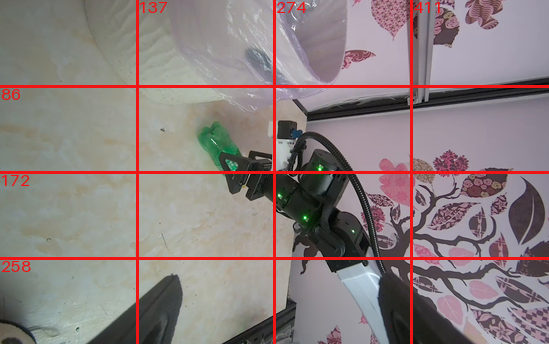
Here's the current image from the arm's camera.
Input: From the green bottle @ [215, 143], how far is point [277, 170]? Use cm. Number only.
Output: 14.8
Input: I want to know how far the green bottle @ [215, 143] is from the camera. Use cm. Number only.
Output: 44.0
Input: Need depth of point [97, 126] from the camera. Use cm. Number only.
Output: 31.0
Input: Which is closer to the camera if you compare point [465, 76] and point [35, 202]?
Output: point [35, 202]
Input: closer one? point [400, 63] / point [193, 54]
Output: point [193, 54]
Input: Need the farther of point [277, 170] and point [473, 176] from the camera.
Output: point [473, 176]
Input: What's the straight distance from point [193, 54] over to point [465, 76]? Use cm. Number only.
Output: 78.9
